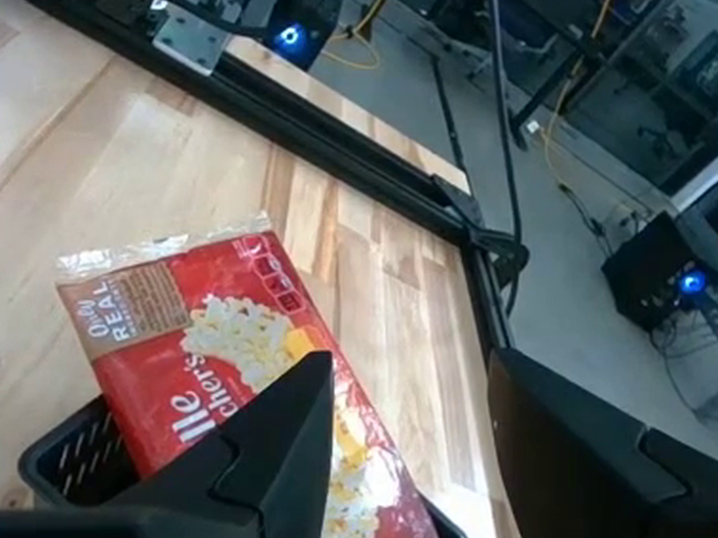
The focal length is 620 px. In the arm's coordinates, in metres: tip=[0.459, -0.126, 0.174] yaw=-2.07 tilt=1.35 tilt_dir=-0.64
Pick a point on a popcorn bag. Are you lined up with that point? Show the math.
Popcorn bag: pixel (194, 318)
Going straight down, the gripper lands: below the image
Offset right in the image ≈ -0.028 m
Offset up in the image ≈ 0.107 m
Image right, in the arm's axes = (cos(yaw), sin(yaw)) = (cos(-2.07), sin(-2.07)) = (-0.479, -0.878)
Image up, in the arm's axes = (-sin(yaw), cos(yaw)) = (0.878, -0.479)
Move = offset right × image right + offset up × image up = -0.028 × (-0.479, -0.878) + 0.107 × (0.878, -0.479) = (0.107, -0.027) m
Goal = tip + move = (0.459, -0.126) + (0.107, -0.027) = (0.566, -0.153) m
Length of the move = √(0.107² + (-0.027)²) = 0.110 m
Lined up (within 0.02 m)? 0.110 ≥ 0.02, so no
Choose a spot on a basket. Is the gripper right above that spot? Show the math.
Basket: pixel (76, 466)
Going straight down, the gripper lands: below the image
Offset right in the image ≈ -0.042 m
Offset up in the image ≈ 0.058 m
Image right, in the arm's axes = (cos(yaw), sin(yaw)) = (cos(-2.07), sin(-2.07)) = (-0.479, -0.878)
Image up, in the arm's axes = (-sin(yaw), cos(yaw)) = (0.878, -0.479)
Move = offset right × image right + offset up × image up = -0.042 × (-0.479, -0.878) + 0.058 × (0.878, -0.479) = (0.071, 0.009) m
Goal = tip + move = (0.459, -0.126) + (0.071, 0.009) = (0.530, -0.117) m
Length of the move = √(0.071² + 0.009²) = 0.072 m
Lined up (within 0.02 m)? 0.072 ≥ 0.02, so no
